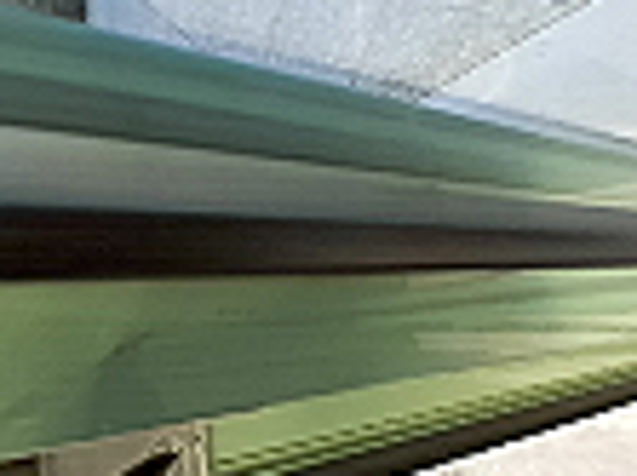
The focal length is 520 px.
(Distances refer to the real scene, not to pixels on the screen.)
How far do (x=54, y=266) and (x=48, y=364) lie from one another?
0.035 m

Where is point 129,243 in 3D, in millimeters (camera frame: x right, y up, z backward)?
(-61, -2, -164)

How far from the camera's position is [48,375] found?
0.164m

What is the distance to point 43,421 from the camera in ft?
0.537

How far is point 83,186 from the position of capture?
0.170 m

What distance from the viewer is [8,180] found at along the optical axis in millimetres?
160

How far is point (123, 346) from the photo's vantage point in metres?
0.175

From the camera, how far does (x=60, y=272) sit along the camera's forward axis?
153 mm

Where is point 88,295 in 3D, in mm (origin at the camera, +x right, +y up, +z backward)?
(-75, -19, -167)

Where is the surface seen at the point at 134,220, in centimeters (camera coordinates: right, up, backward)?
(-6.0, 0.6, -16.8)

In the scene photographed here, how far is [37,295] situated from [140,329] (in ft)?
0.118

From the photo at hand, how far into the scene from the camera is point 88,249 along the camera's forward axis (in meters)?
0.157

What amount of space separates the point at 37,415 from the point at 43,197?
0.070 meters

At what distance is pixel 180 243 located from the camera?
17.2cm

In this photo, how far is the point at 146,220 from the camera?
17.0 centimetres
